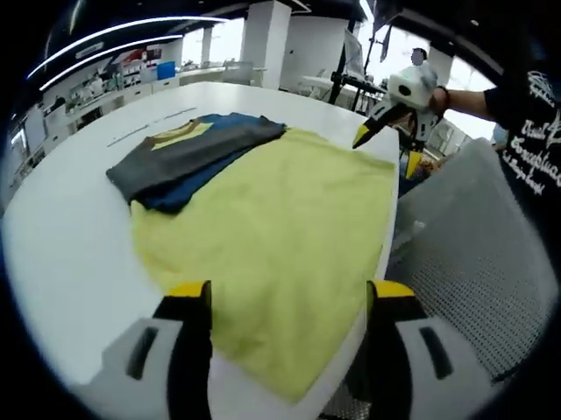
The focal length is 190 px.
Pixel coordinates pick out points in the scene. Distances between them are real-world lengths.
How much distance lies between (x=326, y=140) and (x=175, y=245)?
0.326 meters

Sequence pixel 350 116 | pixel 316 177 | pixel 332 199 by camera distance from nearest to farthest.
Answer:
pixel 332 199, pixel 316 177, pixel 350 116

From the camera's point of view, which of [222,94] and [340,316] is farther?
[222,94]

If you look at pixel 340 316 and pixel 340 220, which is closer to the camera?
pixel 340 316

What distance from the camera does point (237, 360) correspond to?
3.60 inches

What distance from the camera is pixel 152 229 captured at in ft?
0.505

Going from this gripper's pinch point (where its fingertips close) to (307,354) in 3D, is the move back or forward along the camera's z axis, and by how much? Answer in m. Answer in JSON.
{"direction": "back", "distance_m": 0.024}

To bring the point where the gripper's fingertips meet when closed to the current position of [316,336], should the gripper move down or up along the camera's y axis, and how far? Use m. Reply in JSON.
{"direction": "down", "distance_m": 0.046}

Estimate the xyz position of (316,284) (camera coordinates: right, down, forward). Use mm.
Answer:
(24, 66, 143)

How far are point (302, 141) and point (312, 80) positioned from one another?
2.105 m

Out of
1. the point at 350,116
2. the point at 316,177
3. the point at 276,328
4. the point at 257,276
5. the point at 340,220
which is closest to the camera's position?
the point at 276,328

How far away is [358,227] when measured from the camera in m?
0.197

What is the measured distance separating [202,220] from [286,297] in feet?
0.364

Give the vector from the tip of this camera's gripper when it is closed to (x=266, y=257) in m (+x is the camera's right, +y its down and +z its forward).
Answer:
(-0.016, -0.005, 0.032)

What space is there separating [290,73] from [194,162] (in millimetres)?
4943

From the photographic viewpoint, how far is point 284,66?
3.787 metres

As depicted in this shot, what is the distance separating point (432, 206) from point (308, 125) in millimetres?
331

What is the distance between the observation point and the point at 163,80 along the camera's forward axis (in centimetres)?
147.7

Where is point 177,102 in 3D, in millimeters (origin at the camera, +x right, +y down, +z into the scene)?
(-397, -374, 500)

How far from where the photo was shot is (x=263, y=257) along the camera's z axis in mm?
156

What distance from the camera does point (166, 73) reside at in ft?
5.043

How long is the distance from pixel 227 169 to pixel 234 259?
5.35 inches

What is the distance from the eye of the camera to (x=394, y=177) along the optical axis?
11.66 inches

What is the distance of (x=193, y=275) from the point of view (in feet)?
0.433

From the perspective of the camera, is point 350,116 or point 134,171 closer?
point 134,171

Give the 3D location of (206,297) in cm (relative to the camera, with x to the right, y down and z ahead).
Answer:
(-4.7, 5.3, 9.0)

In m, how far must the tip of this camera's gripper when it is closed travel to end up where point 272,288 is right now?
0.022
